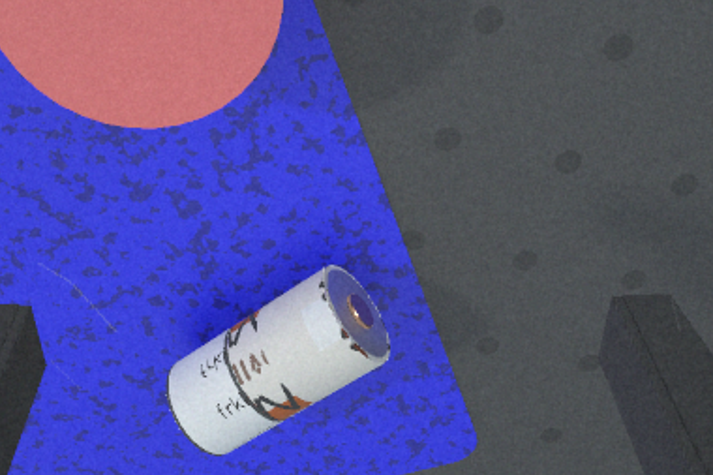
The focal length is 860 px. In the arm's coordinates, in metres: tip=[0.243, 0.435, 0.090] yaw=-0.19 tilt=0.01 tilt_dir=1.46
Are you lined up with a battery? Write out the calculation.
Battery: at (276, 361)
Spot straight below the gripper: (316, 64)
Offset right in the image ≈ -0.010 m
Offset up in the image ≈ -0.062 m
Image right, in the arm's axes = (cos(yaw), sin(yaw)) = (cos(-0.19), sin(-0.19)) = (0.982, -0.189)
Image up, in the arm's axes = (-sin(yaw), cos(yaw)) = (0.189, 0.982)
Move = offset right × image right + offset up × image up = -0.010 × (0.982, -0.189) + (-0.062) × (0.189, 0.982) = (-0.022, -0.059) m
New position = tip + move = (0.243, 0.435) + (-0.022, -0.059) = (0.221, 0.376) m
Distance to move = √((-0.022)² + (-0.059)²) = 0.063 m
Lined up (within 0.02 m)? 0.063 ≥ 0.02, so no
